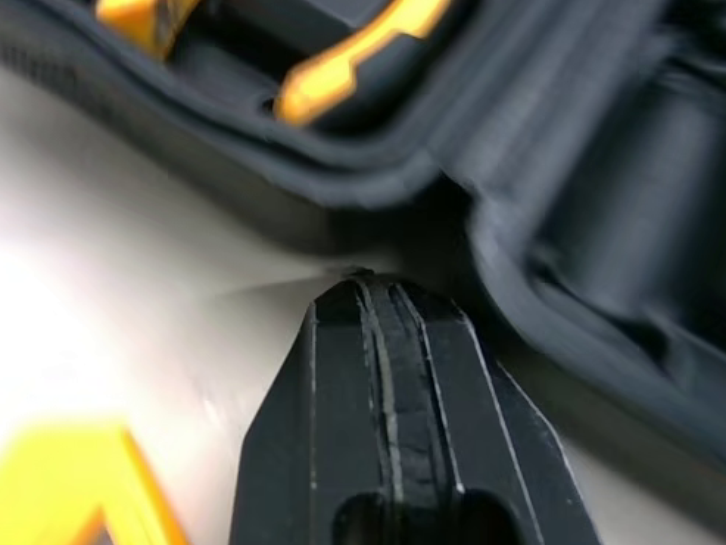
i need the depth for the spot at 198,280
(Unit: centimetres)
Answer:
Roughly 9.8 centimetres.
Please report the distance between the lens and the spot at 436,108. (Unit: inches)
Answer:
About 3.4 inches from the camera.
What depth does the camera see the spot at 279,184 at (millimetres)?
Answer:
It's about 88 millimetres away.
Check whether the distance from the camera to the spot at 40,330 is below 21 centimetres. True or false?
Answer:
True
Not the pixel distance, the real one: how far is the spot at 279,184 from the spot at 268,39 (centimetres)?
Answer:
Approximately 3.2 centimetres.
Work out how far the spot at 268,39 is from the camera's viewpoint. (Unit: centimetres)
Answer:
The camera is 10.3 centimetres from the spot at 268,39.
